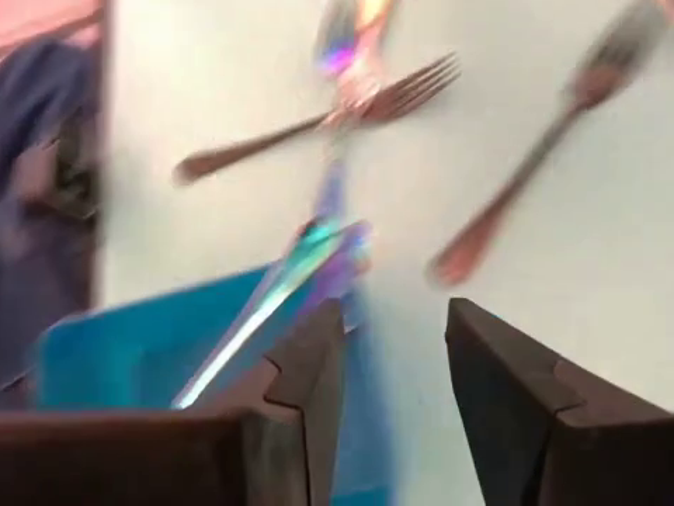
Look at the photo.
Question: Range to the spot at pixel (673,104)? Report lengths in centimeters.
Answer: 26 cm

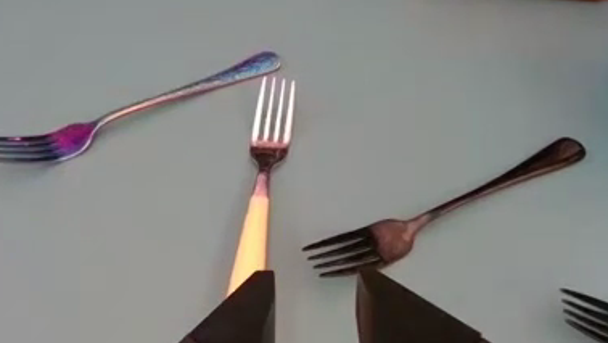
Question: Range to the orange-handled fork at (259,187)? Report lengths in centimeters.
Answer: 30 cm

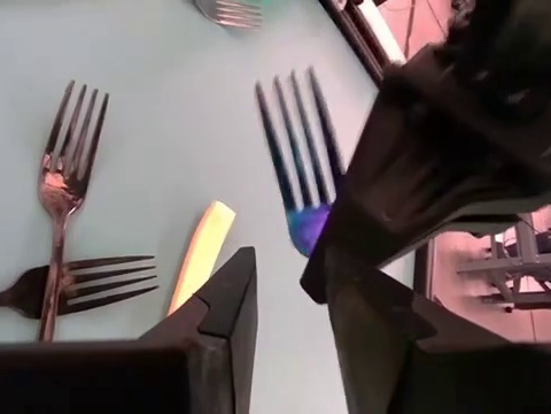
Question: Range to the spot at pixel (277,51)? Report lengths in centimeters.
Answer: 37 cm

